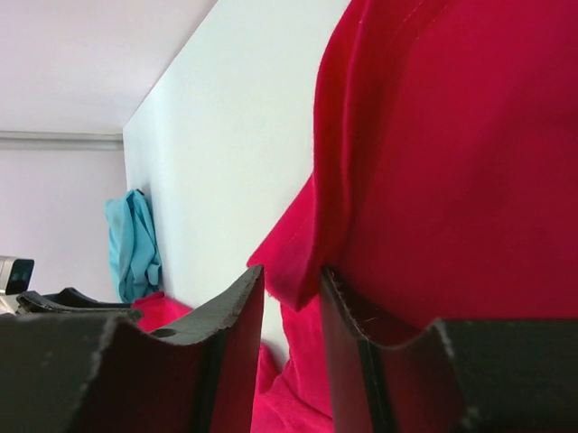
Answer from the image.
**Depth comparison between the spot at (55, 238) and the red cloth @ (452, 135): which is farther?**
The spot at (55, 238)

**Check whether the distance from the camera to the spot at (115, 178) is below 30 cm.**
No

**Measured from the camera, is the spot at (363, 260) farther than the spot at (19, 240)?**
No

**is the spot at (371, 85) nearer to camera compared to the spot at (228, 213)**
Yes

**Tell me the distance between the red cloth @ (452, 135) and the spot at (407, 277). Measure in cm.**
Around 4.9 cm

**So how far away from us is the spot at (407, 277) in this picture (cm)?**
Around 12.1 cm

